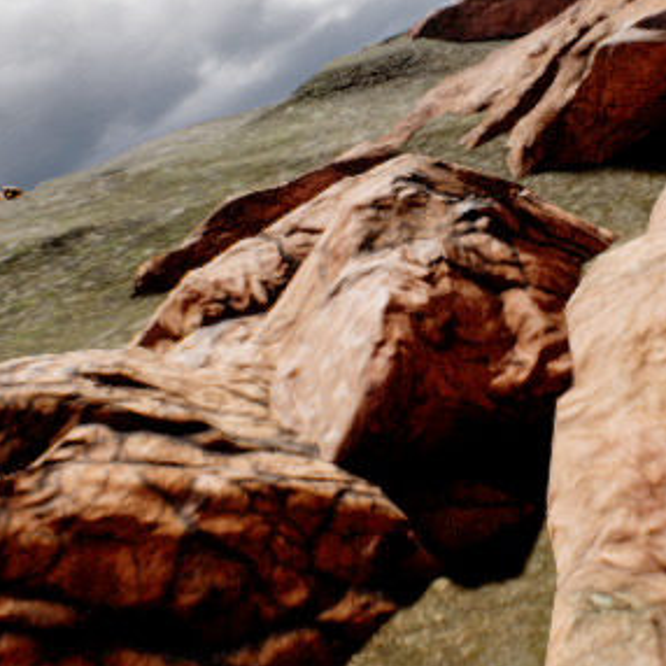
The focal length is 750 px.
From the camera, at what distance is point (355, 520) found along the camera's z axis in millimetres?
17844

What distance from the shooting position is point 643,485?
1553cm

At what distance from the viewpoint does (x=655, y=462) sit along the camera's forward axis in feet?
51.6

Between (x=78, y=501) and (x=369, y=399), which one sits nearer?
(x=78, y=501)

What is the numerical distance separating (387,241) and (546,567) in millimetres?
11819

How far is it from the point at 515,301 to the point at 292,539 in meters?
8.91

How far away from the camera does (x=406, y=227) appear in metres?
24.5

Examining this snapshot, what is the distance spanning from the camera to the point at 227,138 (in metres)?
74.2

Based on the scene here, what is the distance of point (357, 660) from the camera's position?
16186 millimetres

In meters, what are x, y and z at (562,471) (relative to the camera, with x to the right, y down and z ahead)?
(5.36, 3.12, 17.29)

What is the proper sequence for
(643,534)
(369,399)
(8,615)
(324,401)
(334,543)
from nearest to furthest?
(643,534)
(8,615)
(334,543)
(369,399)
(324,401)

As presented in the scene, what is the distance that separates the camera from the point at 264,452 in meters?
20.1

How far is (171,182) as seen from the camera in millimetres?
63109

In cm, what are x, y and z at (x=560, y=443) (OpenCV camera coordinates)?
(549, 258, 1783)

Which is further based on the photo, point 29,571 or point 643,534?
point 29,571

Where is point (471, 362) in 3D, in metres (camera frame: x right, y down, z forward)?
(3.80, 0.71, 20.07)

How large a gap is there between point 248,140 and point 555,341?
2160 inches

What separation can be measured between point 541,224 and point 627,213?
705cm

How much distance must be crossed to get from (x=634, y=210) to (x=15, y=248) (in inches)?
1684

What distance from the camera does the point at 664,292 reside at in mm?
18893

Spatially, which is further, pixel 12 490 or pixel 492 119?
pixel 492 119

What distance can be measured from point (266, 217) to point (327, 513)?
28.7 metres

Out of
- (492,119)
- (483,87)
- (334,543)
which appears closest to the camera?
(334,543)
